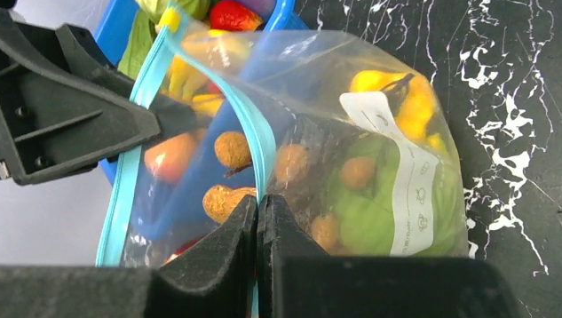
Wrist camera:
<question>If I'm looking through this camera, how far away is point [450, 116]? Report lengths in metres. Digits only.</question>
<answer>0.357</answer>
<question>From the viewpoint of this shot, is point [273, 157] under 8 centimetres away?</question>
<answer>No.</answer>
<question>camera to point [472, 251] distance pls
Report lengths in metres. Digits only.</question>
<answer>0.321</answer>
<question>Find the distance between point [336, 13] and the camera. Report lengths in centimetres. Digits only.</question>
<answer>47.1</answer>
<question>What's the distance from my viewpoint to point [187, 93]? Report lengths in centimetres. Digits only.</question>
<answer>21.4</answer>
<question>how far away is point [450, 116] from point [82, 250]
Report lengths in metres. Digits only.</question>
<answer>0.645</answer>
